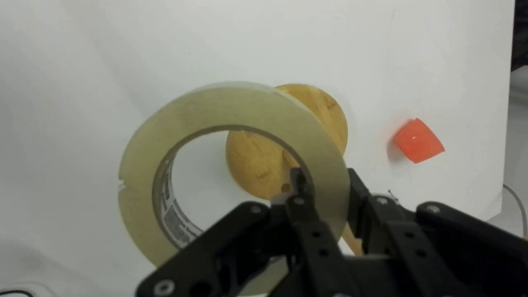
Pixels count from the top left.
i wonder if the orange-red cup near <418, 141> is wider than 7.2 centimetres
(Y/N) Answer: N
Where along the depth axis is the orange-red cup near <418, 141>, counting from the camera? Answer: I'd say 0.404 metres.
